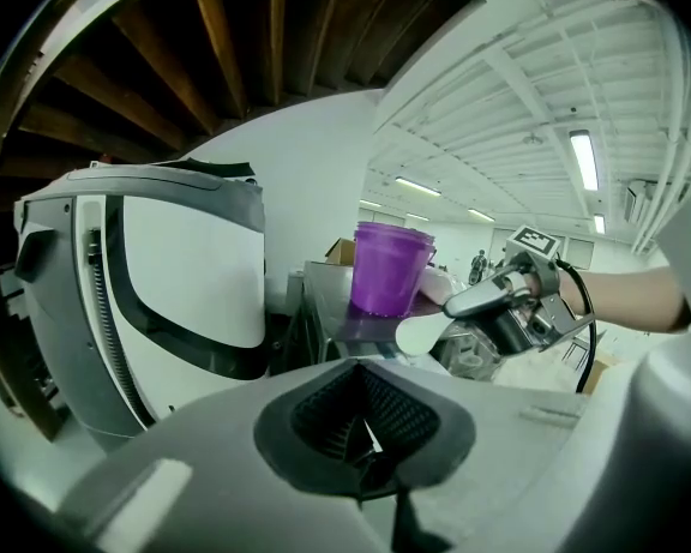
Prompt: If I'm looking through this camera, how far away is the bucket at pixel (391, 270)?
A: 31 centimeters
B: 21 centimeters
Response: A

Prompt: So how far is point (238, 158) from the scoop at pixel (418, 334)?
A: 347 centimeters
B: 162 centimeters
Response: B

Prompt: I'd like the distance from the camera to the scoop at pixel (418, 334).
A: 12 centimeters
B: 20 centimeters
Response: B

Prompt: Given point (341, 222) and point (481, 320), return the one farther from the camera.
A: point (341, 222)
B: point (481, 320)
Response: A

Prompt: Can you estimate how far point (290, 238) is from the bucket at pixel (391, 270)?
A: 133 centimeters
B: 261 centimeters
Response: A

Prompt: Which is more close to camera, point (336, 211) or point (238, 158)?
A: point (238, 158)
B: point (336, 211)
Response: A

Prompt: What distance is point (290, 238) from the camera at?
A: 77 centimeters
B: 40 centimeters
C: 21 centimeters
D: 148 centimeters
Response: D

